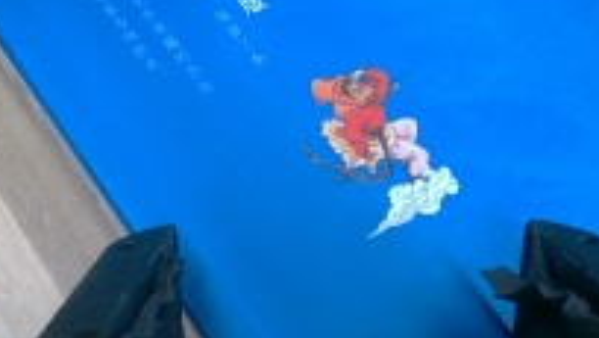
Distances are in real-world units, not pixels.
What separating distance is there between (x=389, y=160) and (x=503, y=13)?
47mm

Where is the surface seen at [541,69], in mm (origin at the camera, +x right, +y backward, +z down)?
(46, -125, -19)

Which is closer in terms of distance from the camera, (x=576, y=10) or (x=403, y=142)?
(x=403, y=142)

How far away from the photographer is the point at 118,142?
0.357 feet

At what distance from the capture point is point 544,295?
8.2 cm

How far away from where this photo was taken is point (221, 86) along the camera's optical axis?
0.117 metres

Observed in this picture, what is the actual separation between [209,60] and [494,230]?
0.197 feet

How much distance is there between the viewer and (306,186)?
10.6 centimetres

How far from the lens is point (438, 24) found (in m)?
0.131

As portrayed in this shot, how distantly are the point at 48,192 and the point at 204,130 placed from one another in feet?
0.167

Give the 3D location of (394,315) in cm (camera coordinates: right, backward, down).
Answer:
(1.5, -9.6, 2.2)

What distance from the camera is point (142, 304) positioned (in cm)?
7.5

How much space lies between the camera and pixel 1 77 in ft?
0.507

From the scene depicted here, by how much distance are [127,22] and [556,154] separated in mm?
85

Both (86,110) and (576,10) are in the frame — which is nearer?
(86,110)

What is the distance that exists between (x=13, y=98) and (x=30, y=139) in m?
0.012

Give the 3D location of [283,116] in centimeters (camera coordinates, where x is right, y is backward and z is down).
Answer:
(-0.3, -11.2, -0.9)

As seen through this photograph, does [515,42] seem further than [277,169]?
Yes

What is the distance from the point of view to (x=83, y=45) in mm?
124

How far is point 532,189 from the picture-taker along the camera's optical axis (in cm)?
10.8
